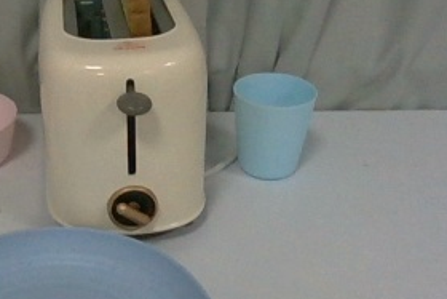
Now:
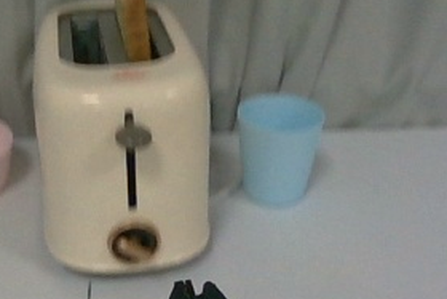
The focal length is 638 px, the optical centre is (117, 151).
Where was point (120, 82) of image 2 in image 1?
[122, 53]
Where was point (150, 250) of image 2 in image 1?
[148, 215]
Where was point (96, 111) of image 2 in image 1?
[99, 80]
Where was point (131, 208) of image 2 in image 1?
[131, 175]
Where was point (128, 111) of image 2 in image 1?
[129, 80]
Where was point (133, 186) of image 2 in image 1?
[133, 153]
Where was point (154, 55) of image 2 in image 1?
[154, 29]
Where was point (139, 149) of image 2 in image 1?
[139, 117]
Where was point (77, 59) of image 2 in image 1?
[80, 33]
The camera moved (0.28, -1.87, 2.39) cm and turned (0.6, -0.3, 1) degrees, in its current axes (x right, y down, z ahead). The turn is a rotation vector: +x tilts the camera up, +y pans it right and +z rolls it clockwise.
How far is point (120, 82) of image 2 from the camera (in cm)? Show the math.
Match in image 1: (122, 53)
Lens distortion: small
With the camera's turn undone = (122, 53) rotated by (-0.6, 0.3, -1) degrees = (124, 60)
Disparity in y = 60 - 82 = -22 px
Pixels from centre = 60 - 151 = -91 px
Depth = (focal length * move down - pixels from centre * move ahead) / disparity = (638 * (-1.87) - (-91) * 2.39) / (-22) = (-1193.06 - (-217.49)) / (-22) = -975.57 / (-22) = 44.3 cm
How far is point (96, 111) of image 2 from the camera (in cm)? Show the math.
Match in image 1: (99, 80)
Lens distortion: small
With the camera's turn undone = (99, 80) rotated by (-0.6, 0.3, -1) degrees = (101, 87)
Disparity in y = 87 - 111 = -24 px
Pixels from centre = 87 - 151 = -64 px
Depth = (focal length * move down - pixels from centre * move ahead) / disparity = (638 * (-1.87) - (-64) * 2.39) / (-24) = (-1193.06 - (-152.96)) / (-24) = -1040.1 / (-24) = 43.3 cm
